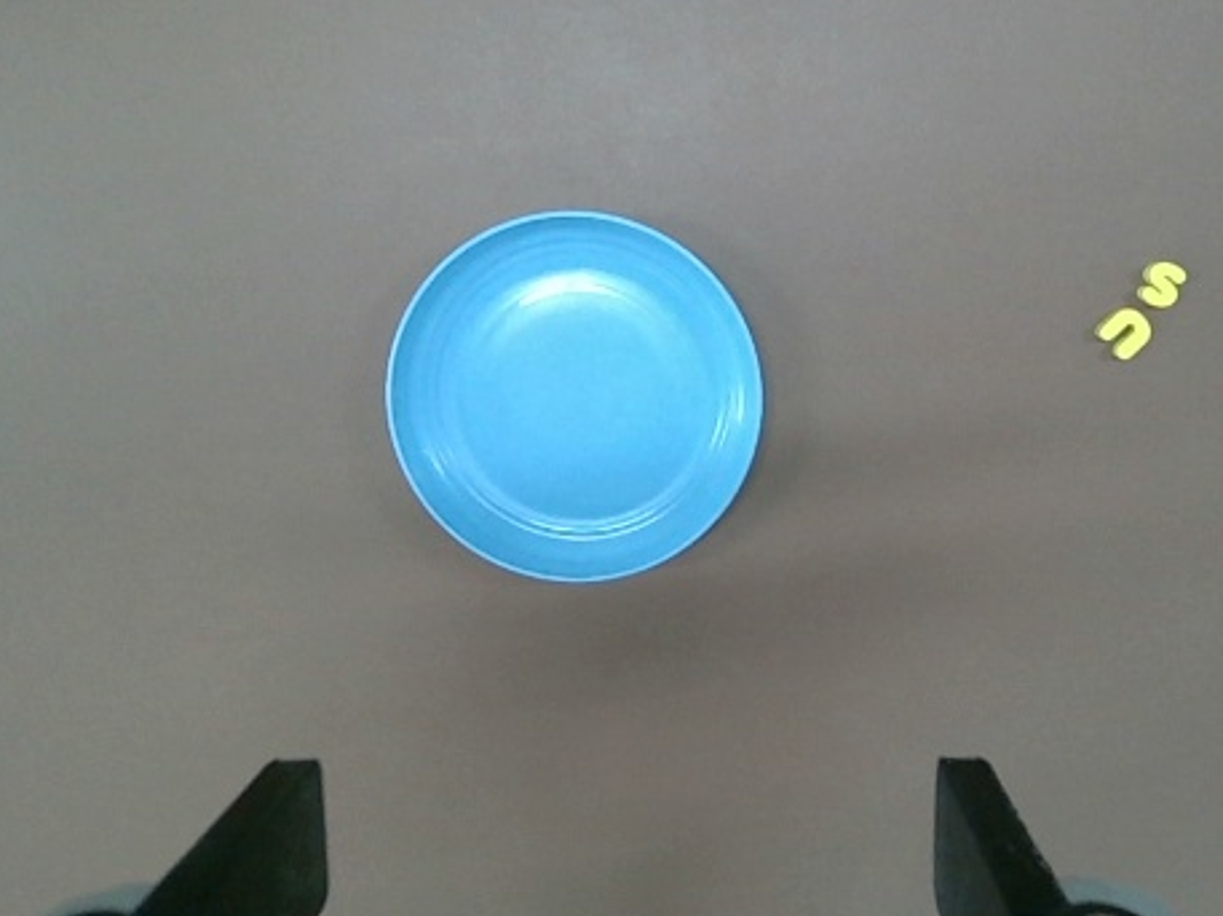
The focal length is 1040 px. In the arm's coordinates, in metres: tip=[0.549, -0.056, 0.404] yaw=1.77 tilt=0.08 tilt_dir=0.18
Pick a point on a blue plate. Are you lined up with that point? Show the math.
Blue plate: pixel (576, 400)
Going straight down, the gripper lands at: (680, 380)
Error right in the picture ≈ -0.057 m
Error up in the picture ≈ -0.010 m
Picture right, in the arm's axes = (cos(yaw), sin(yaw)) = (cos(1.77), sin(1.77)) = (-0.198, 0.980)
Picture up, in the arm's axes = (-sin(yaw), cos(yaw)) = (-0.980, -0.198)
Move = error right × picture right + error up × picture up = -0.057 × (-0.198, 0.980) + (-0.010) × (-0.980, -0.198) = (0.021, -0.054) m
Target = tip + move = (0.549, -0.056) + (0.021, -0.054) = (0.570, -0.110) m
Distance to move = √(0.021² + (-0.054)²) = 0.058 m
Lined up (within 0.02 m)? 0.058 ≥ 0.02, so no
